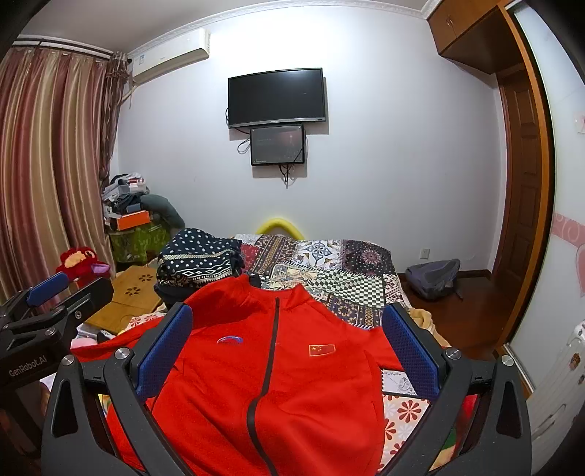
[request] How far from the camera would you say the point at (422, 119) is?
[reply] 4.2 ft
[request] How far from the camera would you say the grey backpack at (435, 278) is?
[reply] 4.5 ft
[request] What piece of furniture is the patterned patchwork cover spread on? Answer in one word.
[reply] Bed
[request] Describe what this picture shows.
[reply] A bedroom with a red garment laid out on a patterned bed, screens and an air conditioner on a pale wall, striped curtains on the left, a wooden door on the right, and black gripper parts with blue pads in the foreground.
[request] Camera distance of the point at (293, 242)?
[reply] 3.3 ft
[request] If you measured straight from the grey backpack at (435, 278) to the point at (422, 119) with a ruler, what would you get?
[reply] 4.0 ft
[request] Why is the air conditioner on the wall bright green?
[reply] The air conditioner isn't green; it is white.
